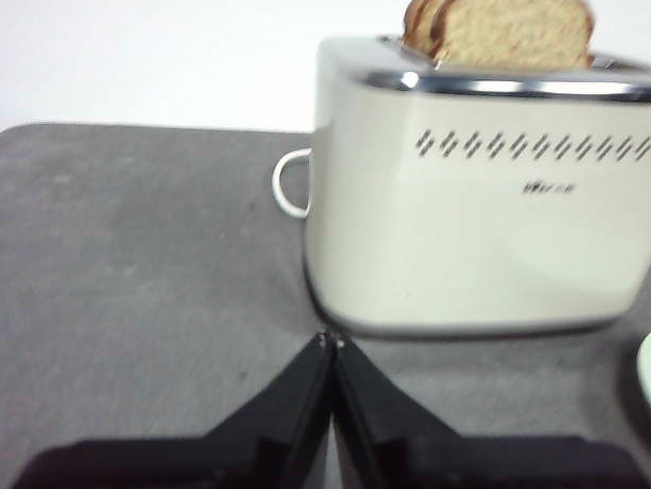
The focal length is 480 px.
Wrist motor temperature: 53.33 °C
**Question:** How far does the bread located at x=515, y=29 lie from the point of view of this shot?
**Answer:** Maybe 28 cm.

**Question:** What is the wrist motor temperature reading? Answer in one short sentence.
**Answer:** The wrist motor temperature is 53.33 °C.

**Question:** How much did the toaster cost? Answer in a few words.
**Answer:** Can't tell from the photo.

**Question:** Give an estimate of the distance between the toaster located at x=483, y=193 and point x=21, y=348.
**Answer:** Close to 31 cm.

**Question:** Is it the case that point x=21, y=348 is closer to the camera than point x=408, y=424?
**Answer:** No.

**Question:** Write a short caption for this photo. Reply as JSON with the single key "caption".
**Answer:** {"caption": "A cream toaster with slices of bread sticking out of the top, on a dark grey surface"}

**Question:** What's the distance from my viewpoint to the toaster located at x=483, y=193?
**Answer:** I'd estimate 28 cm.

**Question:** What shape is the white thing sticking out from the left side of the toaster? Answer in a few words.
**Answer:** A curved loop.

